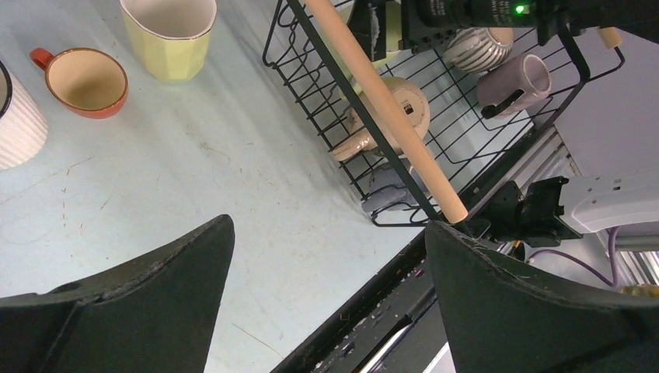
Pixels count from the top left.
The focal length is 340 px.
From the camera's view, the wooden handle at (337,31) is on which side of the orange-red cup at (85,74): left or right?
right

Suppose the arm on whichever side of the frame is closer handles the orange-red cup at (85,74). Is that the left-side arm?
yes

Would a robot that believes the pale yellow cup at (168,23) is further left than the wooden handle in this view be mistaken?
no

